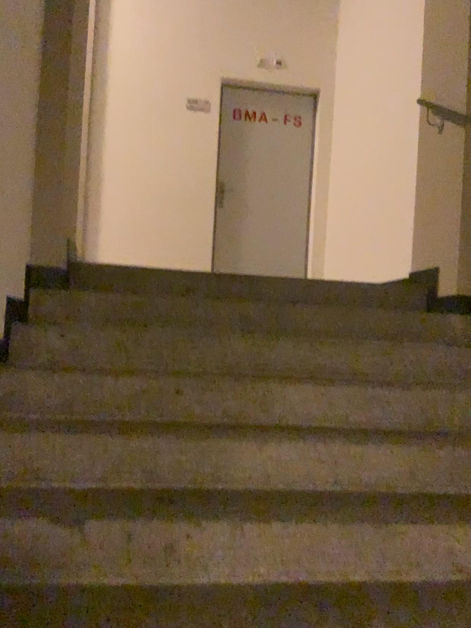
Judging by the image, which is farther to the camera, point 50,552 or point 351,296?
point 351,296

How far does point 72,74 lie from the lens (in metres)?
2.80

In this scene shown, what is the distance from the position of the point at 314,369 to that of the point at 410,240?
1.57 m

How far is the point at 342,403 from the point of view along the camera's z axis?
89.9 inches

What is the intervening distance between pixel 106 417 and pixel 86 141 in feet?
5.58

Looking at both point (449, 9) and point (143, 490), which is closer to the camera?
point (143, 490)

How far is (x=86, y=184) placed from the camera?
3.30 meters

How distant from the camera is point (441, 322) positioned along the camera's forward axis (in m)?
2.88

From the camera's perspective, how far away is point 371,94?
452 cm

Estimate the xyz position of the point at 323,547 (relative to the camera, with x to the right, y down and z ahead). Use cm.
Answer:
(23, 62, 159)

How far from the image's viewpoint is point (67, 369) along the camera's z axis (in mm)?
2233

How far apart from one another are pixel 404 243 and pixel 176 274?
6.12 feet

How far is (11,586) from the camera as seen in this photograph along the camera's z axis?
4.67 ft

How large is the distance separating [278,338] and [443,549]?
4.00 ft

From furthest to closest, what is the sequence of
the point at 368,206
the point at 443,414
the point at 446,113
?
the point at 368,206, the point at 446,113, the point at 443,414

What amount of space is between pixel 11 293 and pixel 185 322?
806mm

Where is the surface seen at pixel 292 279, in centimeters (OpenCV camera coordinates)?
(31, -19, 331)

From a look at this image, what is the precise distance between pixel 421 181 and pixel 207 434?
6.82 ft

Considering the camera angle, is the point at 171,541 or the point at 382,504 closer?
the point at 171,541

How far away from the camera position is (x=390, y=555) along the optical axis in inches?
63.5

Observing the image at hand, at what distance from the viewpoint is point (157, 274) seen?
9.72ft

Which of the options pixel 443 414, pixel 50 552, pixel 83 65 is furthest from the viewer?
pixel 83 65

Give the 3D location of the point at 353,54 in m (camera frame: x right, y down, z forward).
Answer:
(0.95, -2.08, 4.85)
